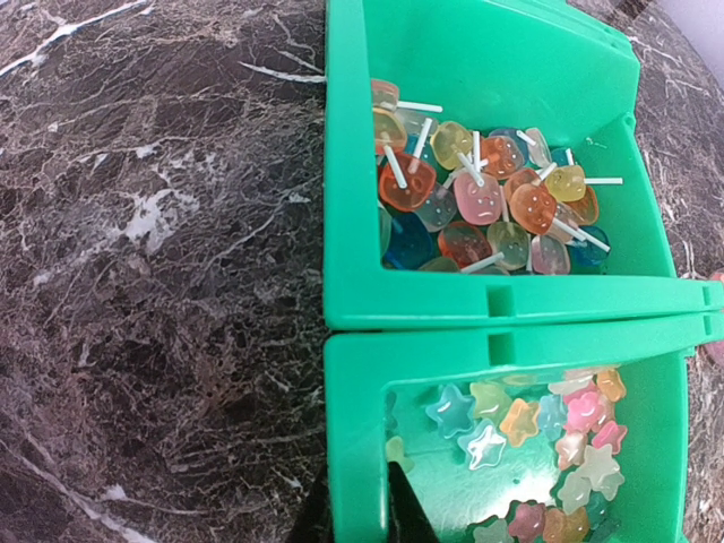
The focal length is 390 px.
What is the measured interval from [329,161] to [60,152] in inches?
6.16

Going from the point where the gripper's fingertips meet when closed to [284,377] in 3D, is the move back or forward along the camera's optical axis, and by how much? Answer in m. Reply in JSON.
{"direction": "forward", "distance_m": 0.048}

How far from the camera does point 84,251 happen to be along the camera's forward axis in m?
0.136

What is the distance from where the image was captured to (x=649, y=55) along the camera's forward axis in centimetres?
28.6

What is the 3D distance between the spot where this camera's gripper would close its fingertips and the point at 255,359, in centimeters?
6.5

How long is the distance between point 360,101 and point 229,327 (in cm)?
9.6

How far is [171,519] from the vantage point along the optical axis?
116 mm

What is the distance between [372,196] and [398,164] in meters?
0.076

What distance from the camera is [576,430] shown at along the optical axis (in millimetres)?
148

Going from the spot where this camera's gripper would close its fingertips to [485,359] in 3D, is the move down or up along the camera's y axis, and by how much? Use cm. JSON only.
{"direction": "up", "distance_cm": 3.7}

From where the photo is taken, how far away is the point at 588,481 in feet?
0.460

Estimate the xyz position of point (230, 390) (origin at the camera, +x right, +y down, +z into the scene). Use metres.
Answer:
(-0.045, 0.044, 0.135)

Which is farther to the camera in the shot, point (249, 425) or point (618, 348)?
point (249, 425)

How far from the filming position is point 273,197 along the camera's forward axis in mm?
159

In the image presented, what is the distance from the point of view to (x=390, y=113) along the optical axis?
15.0 cm

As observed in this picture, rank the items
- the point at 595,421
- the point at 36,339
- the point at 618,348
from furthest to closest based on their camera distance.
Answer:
the point at 595,421 → the point at 36,339 → the point at 618,348

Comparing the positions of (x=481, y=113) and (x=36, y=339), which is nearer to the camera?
(x=36, y=339)

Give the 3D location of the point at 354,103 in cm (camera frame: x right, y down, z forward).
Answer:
(0.0, -3.9, 8.3)

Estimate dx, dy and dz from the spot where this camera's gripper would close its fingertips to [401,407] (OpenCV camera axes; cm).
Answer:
(1.6, -0.4, 4.7)

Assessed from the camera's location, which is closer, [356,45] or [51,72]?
[356,45]

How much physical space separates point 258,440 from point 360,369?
8.6cm

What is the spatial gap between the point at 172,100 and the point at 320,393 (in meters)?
0.152

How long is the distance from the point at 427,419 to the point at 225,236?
4.20 inches

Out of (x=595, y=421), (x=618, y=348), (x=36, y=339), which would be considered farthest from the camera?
(x=595, y=421)

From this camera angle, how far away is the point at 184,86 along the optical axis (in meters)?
0.166

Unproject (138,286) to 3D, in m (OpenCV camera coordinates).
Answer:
(-0.085, 0.005, 0.138)

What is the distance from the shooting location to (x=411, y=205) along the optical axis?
0.150m
